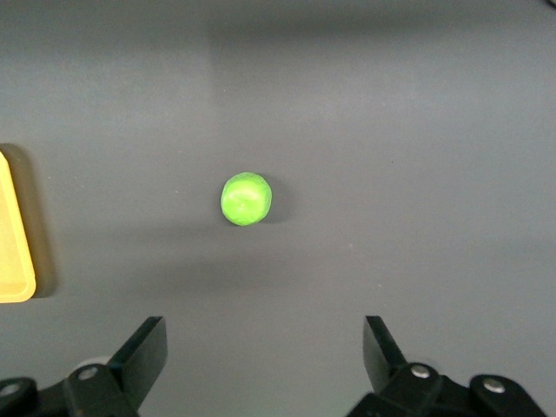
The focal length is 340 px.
I want the one farther from the camera, the spot at 294,278 or the apple at 246,199.
[A] the apple at 246,199
[B] the spot at 294,278
[B] the spot at 294,278
What is the distance between the camera and the spot at 160,293?
[A] 1.903 meters
[B] 3.478 meters
[C] 0.569 meters
[D] 1.041 meters
[C] 0.569 meters
I need the actual distance from the apple at 246,199 to the spot at 294,278, not the on-screen one.
[A] 0.387 meters
[B] 0.038 meters
[C] 0.083 meters
[D] 0.179 meters
[D] 0.179 meters
Quick one: the spot at 455,347 or the spot at 515,36, which is farther out from the camera?
[A] the spot at 515,36
[B] the spot at 455,347
[B] the spot at 455,347
How far is the spot at 531,46 from where the picture was taken?
[A] 0.327 meters
[B] 0.471 meters
[C] 0.226 meters
[B] 0.471 meters
Estimate depth: the spot at 509,154.
[A] 0.504 meters
[B] 1.054 meters
[A] 0.504 meters
